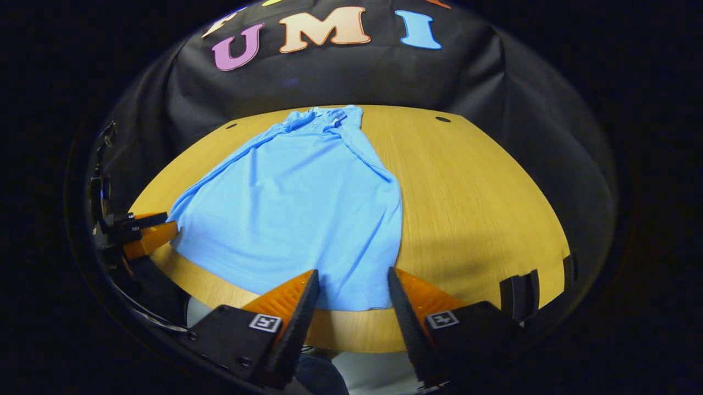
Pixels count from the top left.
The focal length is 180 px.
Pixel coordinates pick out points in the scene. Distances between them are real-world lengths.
| distance from pixel (414, 243) to pixel (342, 244) | 7.5 centimeters |
| more distant: pixel (486, 287) or pixel (229, 189) | Pixel (229, 189) |
| pixel (402, 253) depth value | 16.4 centimeters |
| distance from camera to pixel (222, 171) | 28.7 centimeters |
| pixel (323, 223) camera distance | 19.9 centimeters |
